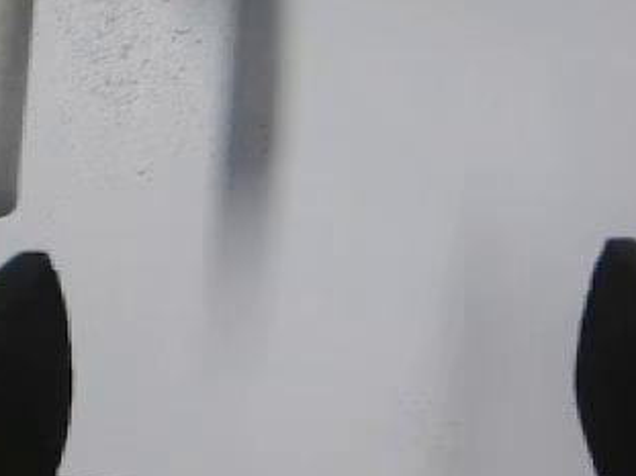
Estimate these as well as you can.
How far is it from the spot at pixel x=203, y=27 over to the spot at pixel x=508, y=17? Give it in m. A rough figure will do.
Straight line: 0.10 m.
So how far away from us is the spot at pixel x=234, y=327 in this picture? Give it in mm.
The depth is 342 mm.
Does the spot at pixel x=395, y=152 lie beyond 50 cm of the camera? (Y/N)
N
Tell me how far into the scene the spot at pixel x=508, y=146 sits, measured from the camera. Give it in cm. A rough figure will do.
The depth is 33 cm.
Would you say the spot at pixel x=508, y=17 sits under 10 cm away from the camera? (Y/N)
N
